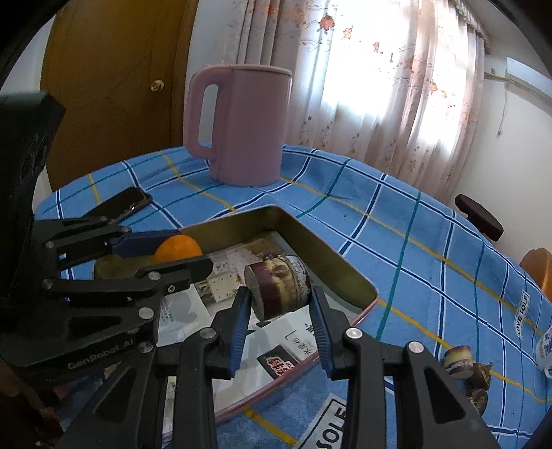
depth check: the short purple-and-cream fruit chunk near [279, 288] vs the orange fruit near [177, 249], which is farther
The orange fruit.

Before I do anything, I need to know how wide the short purple-and-cream fruit chunk near [279, 288] is.
33 millimetres.

In the actual world, the short purple-and-cream fruit chunk near [279, 288] is how far from the orange fruit near [177, 249]?
78 millimetres.

